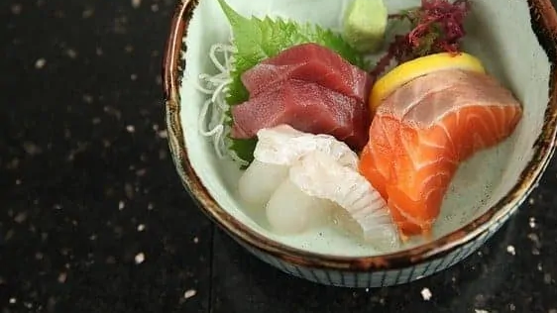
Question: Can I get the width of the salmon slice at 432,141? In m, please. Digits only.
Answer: 0.035

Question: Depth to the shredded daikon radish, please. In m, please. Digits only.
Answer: 0.458

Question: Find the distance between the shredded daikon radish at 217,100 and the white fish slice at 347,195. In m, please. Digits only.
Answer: 0.068

